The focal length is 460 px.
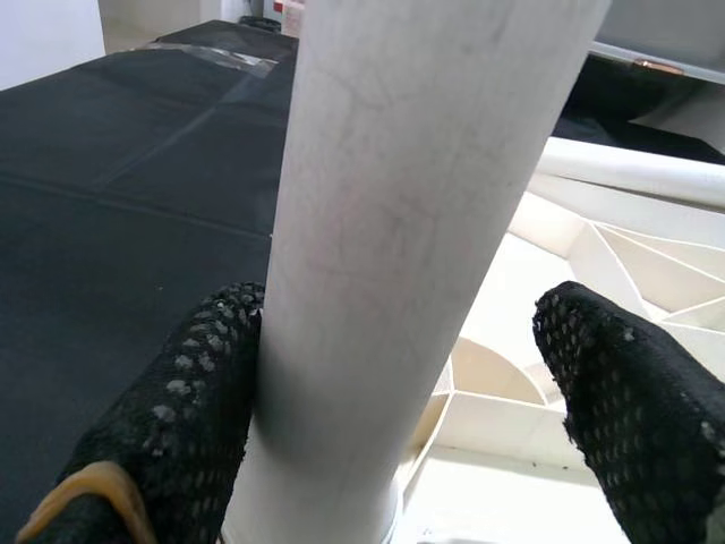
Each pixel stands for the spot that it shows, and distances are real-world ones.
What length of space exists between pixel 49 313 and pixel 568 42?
205 millimetres

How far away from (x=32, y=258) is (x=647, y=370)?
0.782 ft

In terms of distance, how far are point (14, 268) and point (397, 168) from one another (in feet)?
0.71

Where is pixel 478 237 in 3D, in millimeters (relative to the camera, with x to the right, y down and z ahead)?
(15, -4, 59)

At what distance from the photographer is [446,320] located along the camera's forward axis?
0.07 meters

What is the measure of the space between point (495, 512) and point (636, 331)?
0.10 metres

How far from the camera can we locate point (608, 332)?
76 mm

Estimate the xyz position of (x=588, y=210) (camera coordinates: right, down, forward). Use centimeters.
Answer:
(15.2, -3.8, 31.3)

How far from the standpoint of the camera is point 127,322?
0.619 ft

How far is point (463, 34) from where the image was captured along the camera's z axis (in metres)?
0.05

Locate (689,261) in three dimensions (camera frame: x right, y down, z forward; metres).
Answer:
(0.198, -0.003, 0.281)

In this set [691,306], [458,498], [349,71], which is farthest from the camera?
[691,306]

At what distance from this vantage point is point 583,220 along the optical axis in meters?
0.28

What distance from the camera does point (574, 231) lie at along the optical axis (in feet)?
0.93

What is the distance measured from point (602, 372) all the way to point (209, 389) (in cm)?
6.1

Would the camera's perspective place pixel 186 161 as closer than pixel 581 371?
No

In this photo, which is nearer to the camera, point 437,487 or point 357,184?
point 357,184

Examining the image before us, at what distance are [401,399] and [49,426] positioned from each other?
0.13 meters

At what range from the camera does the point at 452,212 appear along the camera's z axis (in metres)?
0.06

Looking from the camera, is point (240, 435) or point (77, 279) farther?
point (77, 279)

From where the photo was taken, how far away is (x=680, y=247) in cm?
28.3

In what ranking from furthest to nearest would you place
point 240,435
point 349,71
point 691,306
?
point 691,306
point 240,435
point 349,71

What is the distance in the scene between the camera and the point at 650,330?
0.07 m
